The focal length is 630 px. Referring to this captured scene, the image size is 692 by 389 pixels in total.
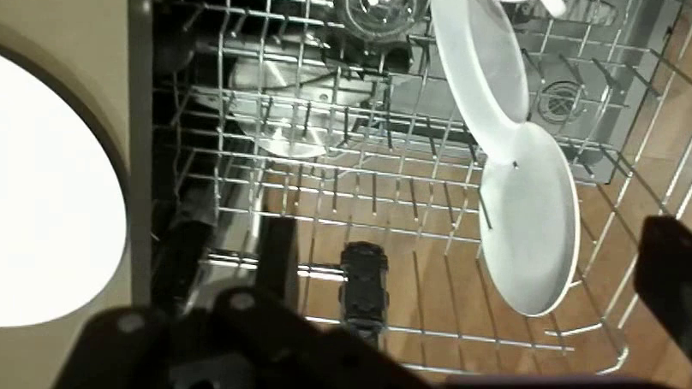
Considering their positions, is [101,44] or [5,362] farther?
[5,362]

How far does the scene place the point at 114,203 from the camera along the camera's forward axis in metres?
0.386

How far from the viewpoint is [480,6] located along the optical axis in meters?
0.538

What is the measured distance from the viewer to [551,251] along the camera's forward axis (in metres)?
0.600

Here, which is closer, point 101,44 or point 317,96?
point 101,44

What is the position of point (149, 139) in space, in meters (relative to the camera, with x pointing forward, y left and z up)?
(0.406, 0.127, 0.036)

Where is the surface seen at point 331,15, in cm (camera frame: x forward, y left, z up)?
(65.0, 1.5, 18.7)

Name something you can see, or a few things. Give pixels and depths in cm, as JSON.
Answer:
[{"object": "smaller white plate", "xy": [532, 221], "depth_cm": 63.5}]

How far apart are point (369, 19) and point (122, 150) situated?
1.037 ft

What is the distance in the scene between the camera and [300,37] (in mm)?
651

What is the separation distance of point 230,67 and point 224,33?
53 millimetres

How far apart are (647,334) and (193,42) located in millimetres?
1509

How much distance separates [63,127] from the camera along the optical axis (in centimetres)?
36.4

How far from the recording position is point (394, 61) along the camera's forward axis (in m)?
0.660

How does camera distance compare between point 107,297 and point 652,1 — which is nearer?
point 107,297

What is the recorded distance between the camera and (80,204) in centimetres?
38.9

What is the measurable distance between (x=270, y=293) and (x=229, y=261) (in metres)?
0.653

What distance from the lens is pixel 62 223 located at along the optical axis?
397 mm
